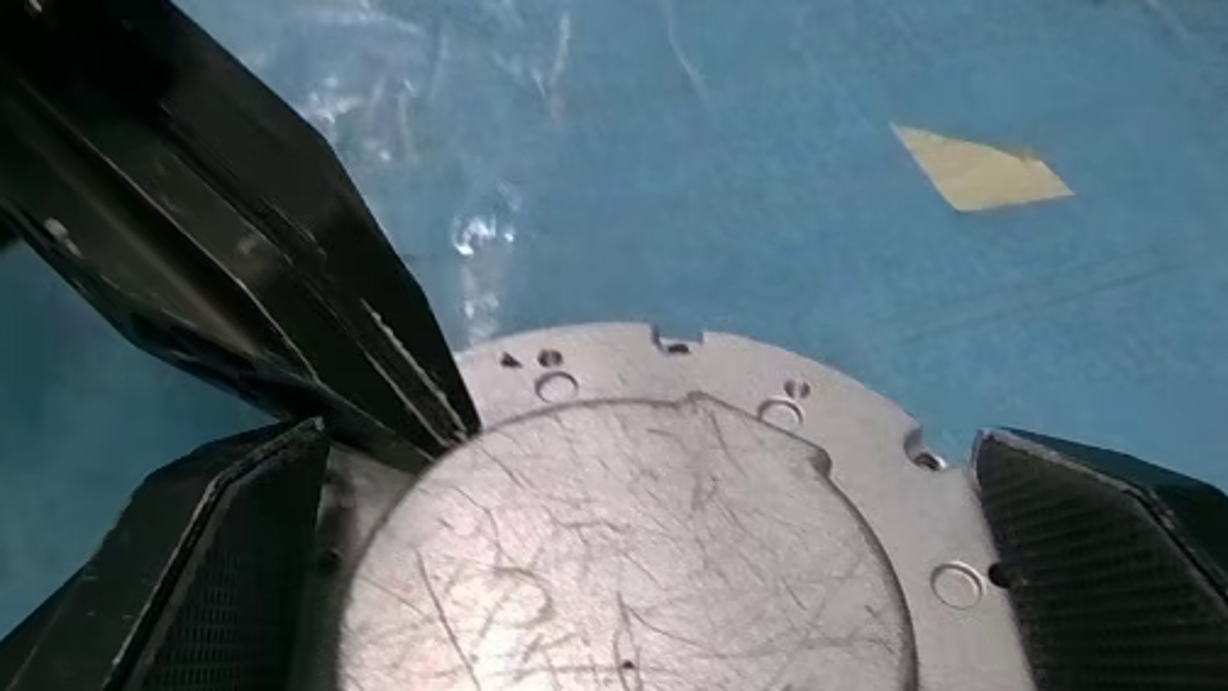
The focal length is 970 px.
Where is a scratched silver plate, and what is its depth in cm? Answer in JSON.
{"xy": [667, 667], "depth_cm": 8.3}
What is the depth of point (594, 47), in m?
0.231
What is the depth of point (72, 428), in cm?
17.0
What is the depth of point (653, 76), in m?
0.224
